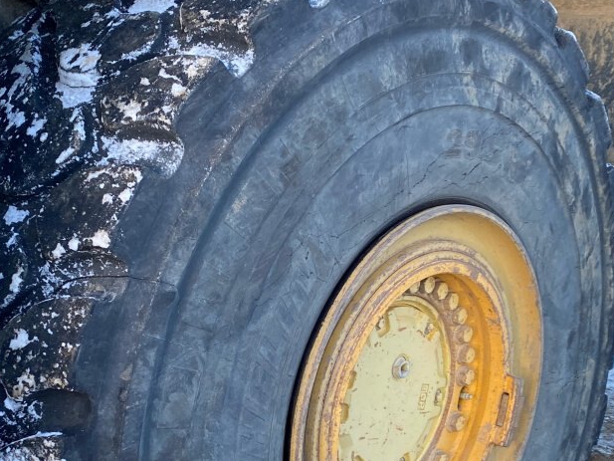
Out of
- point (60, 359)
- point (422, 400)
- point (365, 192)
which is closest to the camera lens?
point (60, 359)

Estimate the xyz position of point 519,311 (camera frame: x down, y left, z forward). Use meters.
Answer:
(0.15, -0.39, 1.97)

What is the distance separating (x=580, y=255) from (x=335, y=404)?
0.72 meters

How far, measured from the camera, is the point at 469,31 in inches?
66.8

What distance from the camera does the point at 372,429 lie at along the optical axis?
1804 mm

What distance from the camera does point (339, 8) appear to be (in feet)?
4.80

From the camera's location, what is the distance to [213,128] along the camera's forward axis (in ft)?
4.32

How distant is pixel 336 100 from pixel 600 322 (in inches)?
37.6

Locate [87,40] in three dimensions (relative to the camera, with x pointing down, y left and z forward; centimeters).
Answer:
(-25, 29, 143)

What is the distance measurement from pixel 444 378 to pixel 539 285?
24cm

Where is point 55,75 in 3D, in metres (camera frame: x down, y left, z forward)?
(-0.20, 0.33, 1.42)

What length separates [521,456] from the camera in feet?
6.61

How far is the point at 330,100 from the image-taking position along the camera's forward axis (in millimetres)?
1459

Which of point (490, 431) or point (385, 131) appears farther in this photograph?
point (490, 431)

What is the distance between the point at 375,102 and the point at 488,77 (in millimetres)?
286

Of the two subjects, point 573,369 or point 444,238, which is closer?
point 444,238

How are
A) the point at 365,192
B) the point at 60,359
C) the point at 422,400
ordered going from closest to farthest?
the point at 60,359, the point at 365,192, the point at 422,400

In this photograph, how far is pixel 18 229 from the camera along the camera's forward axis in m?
1.32

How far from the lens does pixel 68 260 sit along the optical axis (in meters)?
1.28

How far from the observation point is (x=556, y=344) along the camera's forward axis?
2033 millimetres

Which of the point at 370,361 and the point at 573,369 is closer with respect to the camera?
the point at 370,361

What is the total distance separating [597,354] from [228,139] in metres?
1.15

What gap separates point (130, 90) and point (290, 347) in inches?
15.9
